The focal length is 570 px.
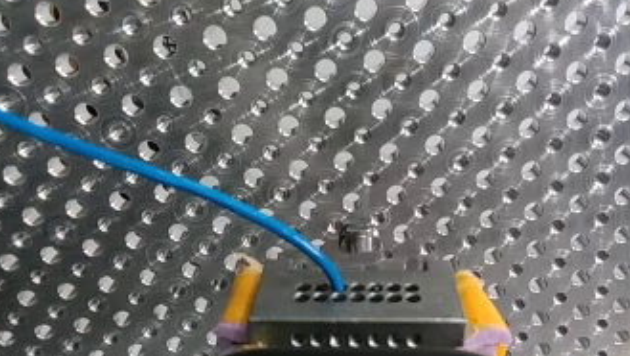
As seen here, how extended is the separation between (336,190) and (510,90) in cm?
8.5

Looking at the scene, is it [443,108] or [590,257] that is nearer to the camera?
[443,108]

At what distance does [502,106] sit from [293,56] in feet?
0.29

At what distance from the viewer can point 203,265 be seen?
27.2 cm

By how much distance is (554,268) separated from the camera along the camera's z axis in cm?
26.8

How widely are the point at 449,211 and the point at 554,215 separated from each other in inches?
1.91

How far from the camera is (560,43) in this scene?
0.749ft

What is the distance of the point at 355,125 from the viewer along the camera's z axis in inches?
9.61

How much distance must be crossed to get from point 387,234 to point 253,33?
10.6 centimetres

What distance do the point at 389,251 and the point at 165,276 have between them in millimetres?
106

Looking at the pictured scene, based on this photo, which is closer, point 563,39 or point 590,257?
point 563,39

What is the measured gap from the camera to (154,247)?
0.27 metres

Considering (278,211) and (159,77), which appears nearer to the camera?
(159,77)

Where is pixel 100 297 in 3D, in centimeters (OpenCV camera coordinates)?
(-10.2, 5.7, 28.0)

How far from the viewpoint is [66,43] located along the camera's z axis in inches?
9.27

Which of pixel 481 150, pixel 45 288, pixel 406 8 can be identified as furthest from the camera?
pixel 45 288

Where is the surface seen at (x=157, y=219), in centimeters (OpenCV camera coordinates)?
(-7.0, 1.9, 26.3)

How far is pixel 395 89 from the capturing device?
0.24 m

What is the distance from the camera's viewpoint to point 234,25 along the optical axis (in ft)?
0.76

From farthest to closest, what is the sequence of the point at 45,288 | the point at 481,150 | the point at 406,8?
the point at 45,288, the point at 481,150, the point at 406,8

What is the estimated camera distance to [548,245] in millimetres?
263

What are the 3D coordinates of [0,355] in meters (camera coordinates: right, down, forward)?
(-0.156, 0.088, 0.295)

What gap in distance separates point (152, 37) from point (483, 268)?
0.582 feet
